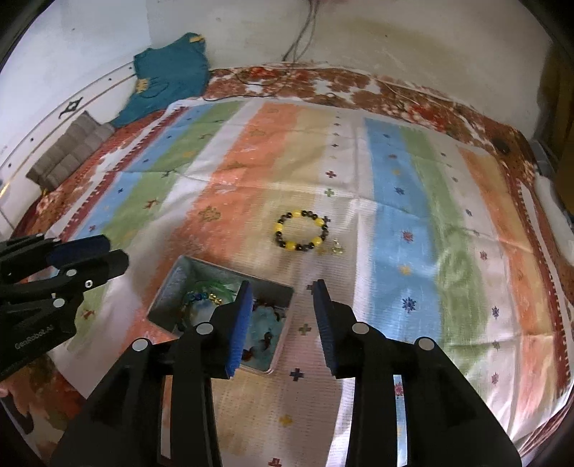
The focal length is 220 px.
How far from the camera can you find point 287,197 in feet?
1.231

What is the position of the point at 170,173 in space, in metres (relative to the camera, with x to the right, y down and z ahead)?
(-0.253, -0.134, 0.420)

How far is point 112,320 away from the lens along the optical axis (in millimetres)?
227

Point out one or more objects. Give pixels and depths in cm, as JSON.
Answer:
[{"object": "teal garment", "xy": [169, 79], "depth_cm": 67.0}, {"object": "small silver charm", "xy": [336, 249], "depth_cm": 31.2}, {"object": "striped cloth", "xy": [413, 201], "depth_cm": 37.2}, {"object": "metal tin", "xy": [169, 287], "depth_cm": 22.1}]

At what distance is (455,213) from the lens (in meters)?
0.358

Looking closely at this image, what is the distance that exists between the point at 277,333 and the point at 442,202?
40.9 cm

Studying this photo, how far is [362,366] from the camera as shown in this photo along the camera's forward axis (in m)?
0.060

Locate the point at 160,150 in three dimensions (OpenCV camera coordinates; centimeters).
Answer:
(-33.6, -22.6, 48.9)

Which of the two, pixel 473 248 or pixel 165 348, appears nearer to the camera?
pixel 165 348

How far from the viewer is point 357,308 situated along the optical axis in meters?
0.252

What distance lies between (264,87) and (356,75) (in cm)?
37.8

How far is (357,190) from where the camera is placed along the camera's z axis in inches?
15.02

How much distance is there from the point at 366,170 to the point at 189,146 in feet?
1.373

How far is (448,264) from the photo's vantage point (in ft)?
0.961

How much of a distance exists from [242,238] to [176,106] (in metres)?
0.701

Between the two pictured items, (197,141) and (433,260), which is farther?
(197,141)

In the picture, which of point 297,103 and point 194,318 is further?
point 297,103

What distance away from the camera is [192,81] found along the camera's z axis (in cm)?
70.1
